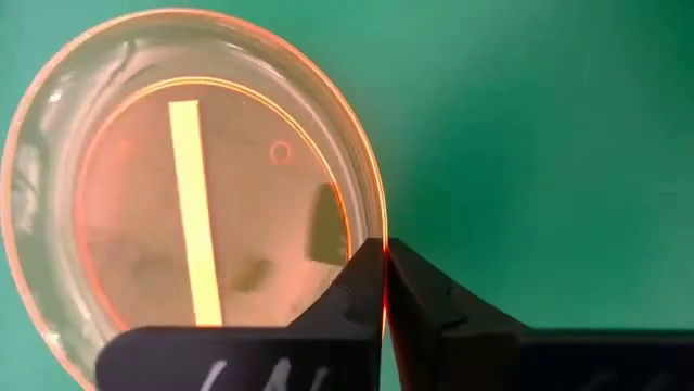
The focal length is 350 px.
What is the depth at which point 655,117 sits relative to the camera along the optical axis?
9.5cm

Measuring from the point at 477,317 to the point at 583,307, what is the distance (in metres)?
0.069

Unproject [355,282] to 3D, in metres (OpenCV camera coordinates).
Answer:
(0.001, 0.018, 0.074)

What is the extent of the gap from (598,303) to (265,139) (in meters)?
0.120

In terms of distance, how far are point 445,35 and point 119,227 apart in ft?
0.472

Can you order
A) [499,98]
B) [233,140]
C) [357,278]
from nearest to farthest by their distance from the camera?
[357,278]
[499,98]
[233,140]

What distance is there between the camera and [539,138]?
0.102 m

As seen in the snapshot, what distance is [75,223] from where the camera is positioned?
5.82 inches

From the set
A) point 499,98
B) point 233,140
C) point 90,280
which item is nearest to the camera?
point 499,98

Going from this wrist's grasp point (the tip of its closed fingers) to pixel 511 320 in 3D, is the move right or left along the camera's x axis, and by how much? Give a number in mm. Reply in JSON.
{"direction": "right", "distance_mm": 18}

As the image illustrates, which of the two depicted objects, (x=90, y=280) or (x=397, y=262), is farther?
(x=90, y=280)

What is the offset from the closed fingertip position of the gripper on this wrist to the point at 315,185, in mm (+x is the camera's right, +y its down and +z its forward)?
(-23, -24, 16)

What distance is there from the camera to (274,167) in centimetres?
12.8

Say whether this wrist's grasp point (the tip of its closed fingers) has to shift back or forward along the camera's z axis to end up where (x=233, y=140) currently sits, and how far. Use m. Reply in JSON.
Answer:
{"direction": "forward", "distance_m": 0.020}

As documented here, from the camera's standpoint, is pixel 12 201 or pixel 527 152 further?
pixel 12 201

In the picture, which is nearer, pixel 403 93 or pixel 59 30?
pixel 403 93

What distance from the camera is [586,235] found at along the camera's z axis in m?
0.103

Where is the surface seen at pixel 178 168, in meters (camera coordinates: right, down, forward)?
(-0.067, -0.012, 0.137)

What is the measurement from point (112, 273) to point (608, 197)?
0.185 m

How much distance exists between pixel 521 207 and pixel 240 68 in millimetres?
105

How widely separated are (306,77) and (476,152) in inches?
2.37

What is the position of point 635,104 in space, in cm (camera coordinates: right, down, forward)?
(7.8, -2.6, 9.5)

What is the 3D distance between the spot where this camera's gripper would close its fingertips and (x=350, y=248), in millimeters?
18

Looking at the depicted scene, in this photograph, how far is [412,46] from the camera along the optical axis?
0.349 feet

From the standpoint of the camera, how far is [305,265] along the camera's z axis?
0.427 ft

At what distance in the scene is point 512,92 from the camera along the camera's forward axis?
0.335 ft

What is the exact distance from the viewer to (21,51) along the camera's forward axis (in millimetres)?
142
